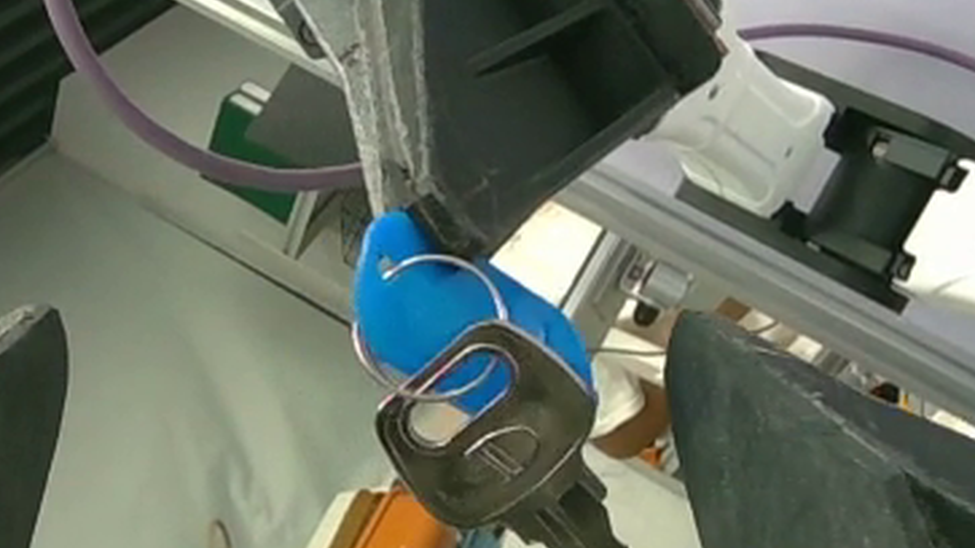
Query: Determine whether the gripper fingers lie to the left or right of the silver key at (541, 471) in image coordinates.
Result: Left
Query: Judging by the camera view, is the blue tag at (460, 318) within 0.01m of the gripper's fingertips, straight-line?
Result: No
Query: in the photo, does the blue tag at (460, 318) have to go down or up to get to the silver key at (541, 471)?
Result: Down
